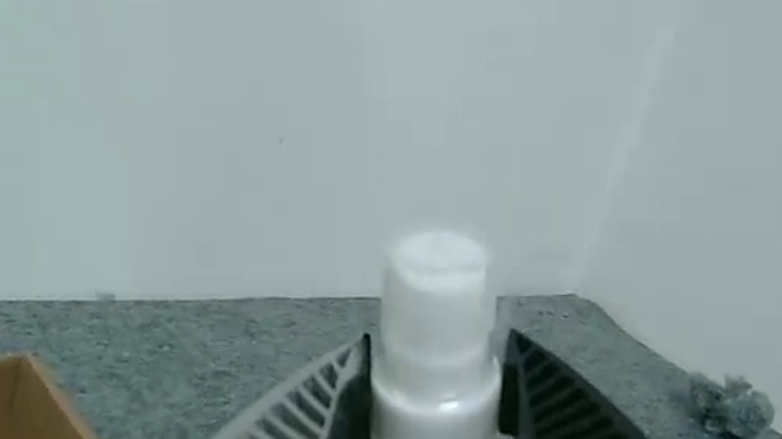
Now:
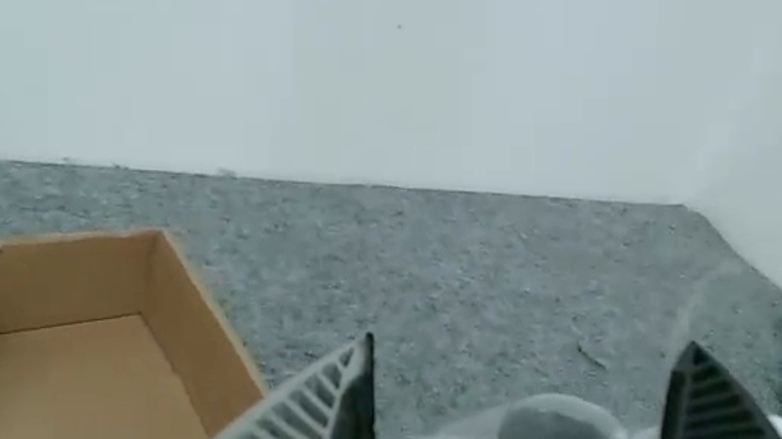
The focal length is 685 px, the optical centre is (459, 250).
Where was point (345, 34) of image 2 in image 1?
[226, 150]
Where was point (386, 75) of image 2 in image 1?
[270, 187]
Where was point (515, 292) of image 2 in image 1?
hidden
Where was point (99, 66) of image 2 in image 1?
out of view
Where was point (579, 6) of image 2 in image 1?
[452, 115]
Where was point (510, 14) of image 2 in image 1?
[388, 124]
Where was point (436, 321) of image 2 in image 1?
hidden
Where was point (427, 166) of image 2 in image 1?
[319, 274]
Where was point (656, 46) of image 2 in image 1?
[528, 147]
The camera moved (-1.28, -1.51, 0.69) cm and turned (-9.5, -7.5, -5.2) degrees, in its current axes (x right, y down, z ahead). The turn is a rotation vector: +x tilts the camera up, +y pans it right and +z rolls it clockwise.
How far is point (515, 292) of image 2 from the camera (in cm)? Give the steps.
Same point in image 1: hidden, so can't triangulate
Depth ≈ 57.2 cm
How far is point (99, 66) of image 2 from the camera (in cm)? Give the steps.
Same point in image 1: out of view, so can't triangulate
Depth ≈ 48.4 cm
